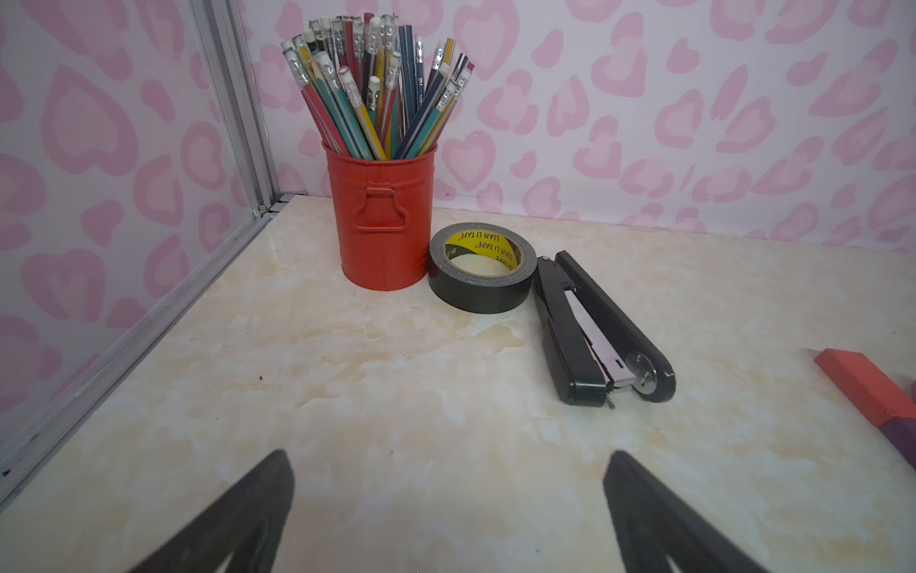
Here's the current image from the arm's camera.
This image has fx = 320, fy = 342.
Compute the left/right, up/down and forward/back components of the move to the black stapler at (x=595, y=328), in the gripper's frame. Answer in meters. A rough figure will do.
right by 0.12 meters; down by 0.06 meters; forward by 0.15 meters
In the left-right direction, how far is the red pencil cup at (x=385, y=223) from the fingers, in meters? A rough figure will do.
left by 0.05 meters
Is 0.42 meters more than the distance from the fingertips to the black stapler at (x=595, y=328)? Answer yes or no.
yes
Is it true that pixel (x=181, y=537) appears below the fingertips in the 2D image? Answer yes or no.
yes
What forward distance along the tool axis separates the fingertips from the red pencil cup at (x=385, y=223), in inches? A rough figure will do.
8 inches
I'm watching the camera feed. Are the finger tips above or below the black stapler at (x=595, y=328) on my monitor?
below
